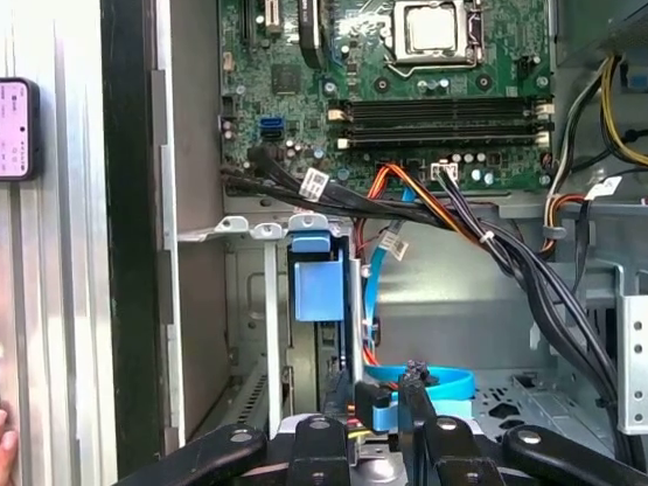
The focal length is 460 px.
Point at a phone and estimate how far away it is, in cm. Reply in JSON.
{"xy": [2, 130], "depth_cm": 35.4}
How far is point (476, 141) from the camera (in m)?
0.34
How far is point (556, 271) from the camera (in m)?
0.30
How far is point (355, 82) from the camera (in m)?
0.34
